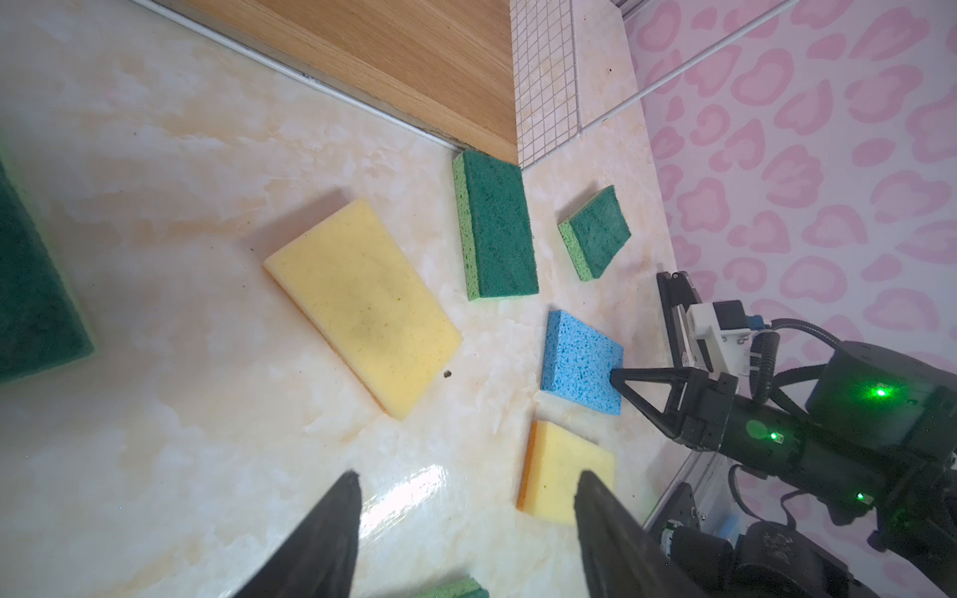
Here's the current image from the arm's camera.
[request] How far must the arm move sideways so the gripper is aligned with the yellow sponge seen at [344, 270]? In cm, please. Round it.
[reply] left by 7 centimeters
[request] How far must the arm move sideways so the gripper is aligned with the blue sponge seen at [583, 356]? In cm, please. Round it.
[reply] right by 12 centimeters
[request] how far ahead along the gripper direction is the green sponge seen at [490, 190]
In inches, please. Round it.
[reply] 9 inches
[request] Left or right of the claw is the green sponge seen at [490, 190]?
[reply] right
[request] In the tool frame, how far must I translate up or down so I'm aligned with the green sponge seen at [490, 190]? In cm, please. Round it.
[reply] up by 4 centimeters
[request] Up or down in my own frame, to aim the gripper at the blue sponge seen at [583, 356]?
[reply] down
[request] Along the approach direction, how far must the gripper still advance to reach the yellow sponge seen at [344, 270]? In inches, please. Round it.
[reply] 5 inches
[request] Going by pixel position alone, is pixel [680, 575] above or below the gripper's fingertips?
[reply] below
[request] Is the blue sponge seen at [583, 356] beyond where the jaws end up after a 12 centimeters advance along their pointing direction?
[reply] yes
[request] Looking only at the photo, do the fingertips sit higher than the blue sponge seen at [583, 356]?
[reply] no
